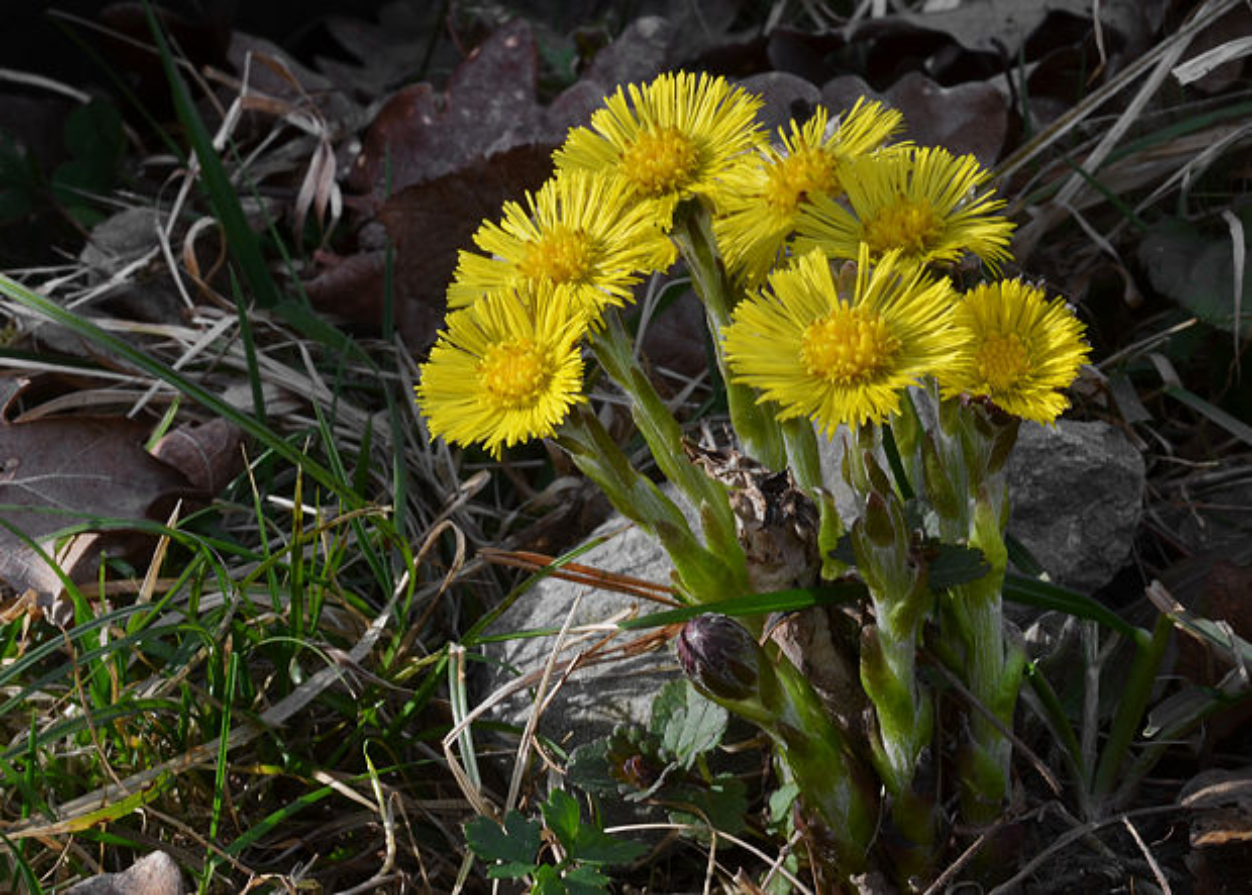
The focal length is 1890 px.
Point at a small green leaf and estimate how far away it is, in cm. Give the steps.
Location: (687, 722)
Opposite edges: (667, 683), (703, 752)
Span in the image = sqrt((703 - 667)**2 + (752 - 683)**2) = 78 px
Actual span ~ 1.2 cm
Distance = focal length * actual span / span in the image = 1890 * 1.2 / 78 = 29.1 cm
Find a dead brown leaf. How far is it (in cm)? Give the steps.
Location: (204, 453)
Opposite edges: (154, 445), (243, 459)
Span in the image = sqrt((243 - 154)**2 + (459 - 445)**2) = 90 px
Actual span ~ 1.7 cm
Distance = focal length * actual span / span in the image = 1890 * 1.7 / 90 = 35.7 cm
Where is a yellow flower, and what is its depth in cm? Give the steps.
Location: (843, 338)
Opposite edges: (727, 358), (950, 320)
Span in the image = sqrt((950 - 727)**2 + (358 - 320)**2) = 226 px
Actual span ~ 2.9 cm
Distance = focal length * actual span / span in the image = 1890 * 2.9 / 226 = 24.3 cm
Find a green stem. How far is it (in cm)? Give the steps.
Location: (986, 663)
Opposite edges: (986, 485), (986, 821)
Span in the image = 821 - 485 = 336 px
Actual span ~ 4.8 cm
Distance = focal length * actual span / span in the image = 1890 * 4.8 / 336 = 27.0 cm
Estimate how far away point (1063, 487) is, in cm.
33.2
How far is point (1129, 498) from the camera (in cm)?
33.2
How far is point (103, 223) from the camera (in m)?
0.43
